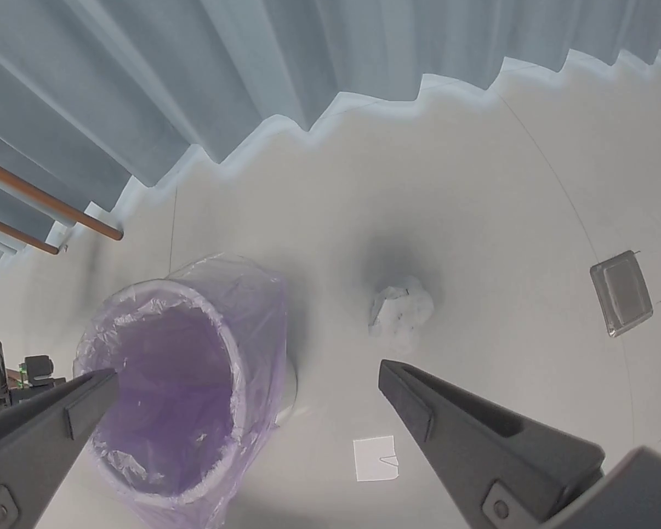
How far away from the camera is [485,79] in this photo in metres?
0.490

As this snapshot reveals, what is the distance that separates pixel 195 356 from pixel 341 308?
0.234m

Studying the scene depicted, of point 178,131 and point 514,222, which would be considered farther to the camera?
point 178,131

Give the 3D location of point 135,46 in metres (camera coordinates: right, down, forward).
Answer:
(-0.273, -0.328, 0.279)

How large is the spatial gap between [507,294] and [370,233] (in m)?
0.241

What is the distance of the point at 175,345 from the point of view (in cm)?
29.5

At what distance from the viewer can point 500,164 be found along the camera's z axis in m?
0.489

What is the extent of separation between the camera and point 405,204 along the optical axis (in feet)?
1.634

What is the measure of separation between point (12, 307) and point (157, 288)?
102.1cm

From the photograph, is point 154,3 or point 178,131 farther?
point 178,131

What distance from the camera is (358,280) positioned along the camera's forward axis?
471mm

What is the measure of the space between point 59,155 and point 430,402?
0.775 metres

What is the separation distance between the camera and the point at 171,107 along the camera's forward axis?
0.397 meters

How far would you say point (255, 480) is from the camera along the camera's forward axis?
0.381 m

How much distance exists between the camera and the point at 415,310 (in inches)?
15.64

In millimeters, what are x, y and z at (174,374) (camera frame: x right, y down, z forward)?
(-182, 140, 300)

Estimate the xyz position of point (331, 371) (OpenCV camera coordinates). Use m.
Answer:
(0.007, 0.163, 0.430)

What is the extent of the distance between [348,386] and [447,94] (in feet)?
1.983

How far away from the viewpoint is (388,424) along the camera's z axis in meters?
0.390

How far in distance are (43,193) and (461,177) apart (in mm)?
839
